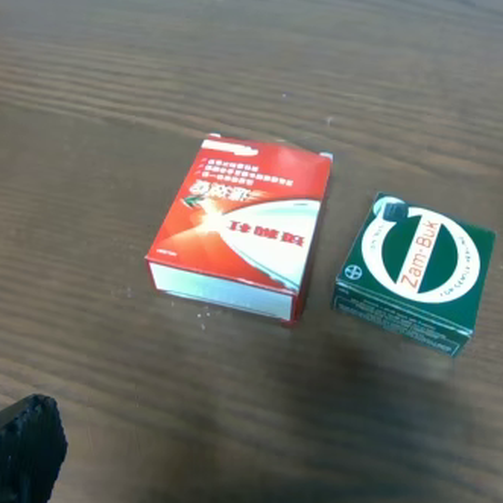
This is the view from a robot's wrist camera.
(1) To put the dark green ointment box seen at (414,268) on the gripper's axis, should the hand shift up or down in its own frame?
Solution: down
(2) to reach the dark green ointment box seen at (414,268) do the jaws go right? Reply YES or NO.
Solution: YES.
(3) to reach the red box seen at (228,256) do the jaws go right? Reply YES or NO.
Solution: NO.
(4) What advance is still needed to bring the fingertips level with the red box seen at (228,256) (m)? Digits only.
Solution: 0.127
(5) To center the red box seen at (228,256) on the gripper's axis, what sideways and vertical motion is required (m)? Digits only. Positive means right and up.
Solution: [-0.025, -0.031]
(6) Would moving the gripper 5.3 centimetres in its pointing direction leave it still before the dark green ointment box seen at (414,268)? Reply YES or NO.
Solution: YES.
